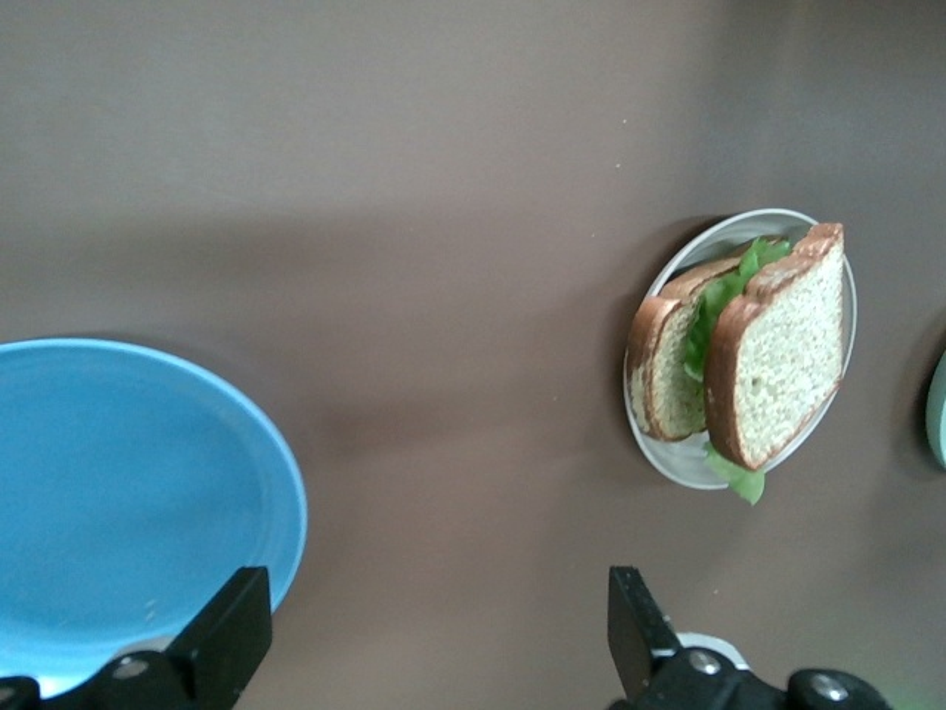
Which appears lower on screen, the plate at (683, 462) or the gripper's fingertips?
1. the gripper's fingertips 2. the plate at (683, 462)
1
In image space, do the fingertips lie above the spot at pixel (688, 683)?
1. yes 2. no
1
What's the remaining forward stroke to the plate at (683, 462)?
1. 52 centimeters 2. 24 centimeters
2
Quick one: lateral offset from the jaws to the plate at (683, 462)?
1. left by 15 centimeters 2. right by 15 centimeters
2
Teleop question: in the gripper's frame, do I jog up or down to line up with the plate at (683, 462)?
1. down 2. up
1
